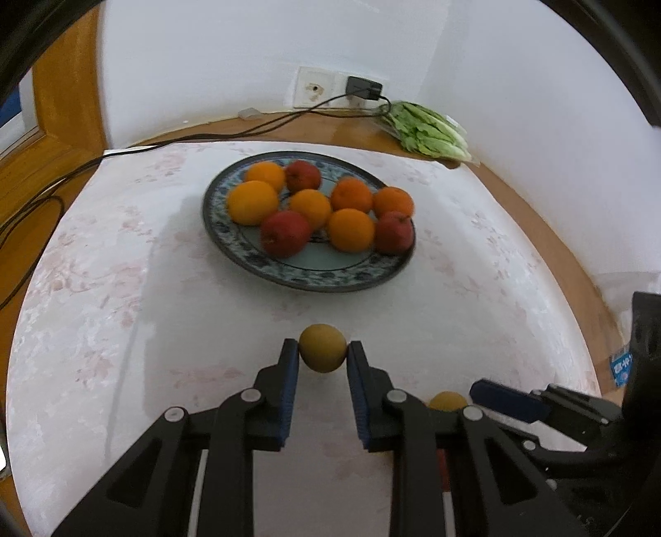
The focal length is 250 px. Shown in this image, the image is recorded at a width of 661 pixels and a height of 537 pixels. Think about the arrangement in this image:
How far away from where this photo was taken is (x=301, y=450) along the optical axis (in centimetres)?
10.8

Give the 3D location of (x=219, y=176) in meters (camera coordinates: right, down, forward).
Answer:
(-0.085, -0.090, 0.190)

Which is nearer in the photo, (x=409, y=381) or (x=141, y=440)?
(x=141, y=440)

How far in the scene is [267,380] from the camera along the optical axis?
0.09m

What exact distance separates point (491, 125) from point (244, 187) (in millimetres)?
639

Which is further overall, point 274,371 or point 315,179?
point 315,179

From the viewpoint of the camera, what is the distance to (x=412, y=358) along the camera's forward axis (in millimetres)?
153

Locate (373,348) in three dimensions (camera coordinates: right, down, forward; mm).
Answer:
(33, 41, 151)

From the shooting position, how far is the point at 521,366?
165 millimetres

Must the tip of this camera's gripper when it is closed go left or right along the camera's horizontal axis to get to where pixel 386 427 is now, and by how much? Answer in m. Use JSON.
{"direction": "right", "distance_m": 0.021}

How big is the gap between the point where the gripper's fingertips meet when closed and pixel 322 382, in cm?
2.0

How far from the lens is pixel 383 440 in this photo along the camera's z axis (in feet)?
0.21

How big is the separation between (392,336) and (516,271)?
0.21m

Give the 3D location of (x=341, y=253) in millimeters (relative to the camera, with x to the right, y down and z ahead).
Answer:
(16, -22, 184)

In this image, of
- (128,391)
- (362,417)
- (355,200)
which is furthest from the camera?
(355,200)

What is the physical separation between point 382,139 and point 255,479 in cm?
47.3

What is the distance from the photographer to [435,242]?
230 millimetres

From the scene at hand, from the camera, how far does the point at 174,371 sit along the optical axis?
116mm

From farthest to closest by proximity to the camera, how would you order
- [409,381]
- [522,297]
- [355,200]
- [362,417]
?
1. [522,297]
2. [355,200]
3. [409,381]
4. [362,417]

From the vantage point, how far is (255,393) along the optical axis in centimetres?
7.8

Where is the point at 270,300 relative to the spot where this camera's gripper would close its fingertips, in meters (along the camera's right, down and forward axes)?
(-0.031, -0.024, 0.025)

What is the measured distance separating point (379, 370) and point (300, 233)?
0.10 m

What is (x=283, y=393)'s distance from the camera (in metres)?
0.08

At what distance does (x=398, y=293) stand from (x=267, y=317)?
96mm

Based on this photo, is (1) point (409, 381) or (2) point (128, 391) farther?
(1) point (409, 381)

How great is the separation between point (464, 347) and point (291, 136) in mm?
335

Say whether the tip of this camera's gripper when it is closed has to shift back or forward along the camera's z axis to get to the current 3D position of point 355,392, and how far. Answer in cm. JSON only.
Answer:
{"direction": "back", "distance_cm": 3.7}
